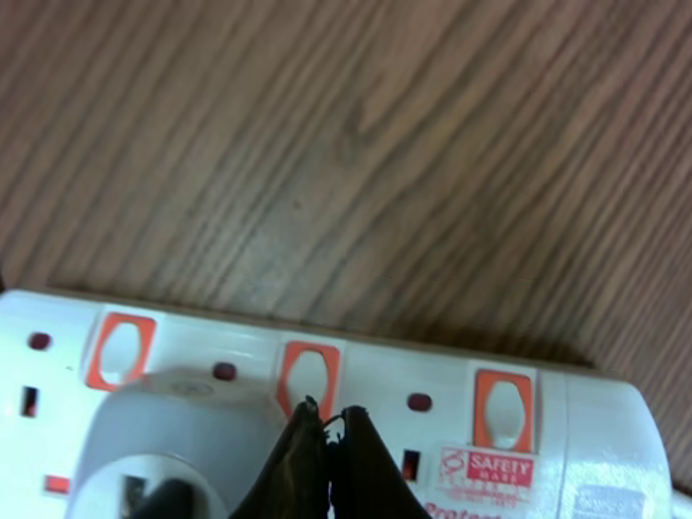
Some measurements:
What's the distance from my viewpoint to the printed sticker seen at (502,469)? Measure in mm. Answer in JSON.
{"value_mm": 124}
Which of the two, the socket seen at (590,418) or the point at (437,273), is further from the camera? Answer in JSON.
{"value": "point at (437,273)"}
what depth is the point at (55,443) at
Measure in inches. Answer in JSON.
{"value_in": 5.1}
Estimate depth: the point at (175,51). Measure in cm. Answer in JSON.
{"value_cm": 15.9}
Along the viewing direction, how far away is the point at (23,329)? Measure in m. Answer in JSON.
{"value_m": 0.134}
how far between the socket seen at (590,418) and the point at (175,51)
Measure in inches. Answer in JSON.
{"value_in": 6.8}
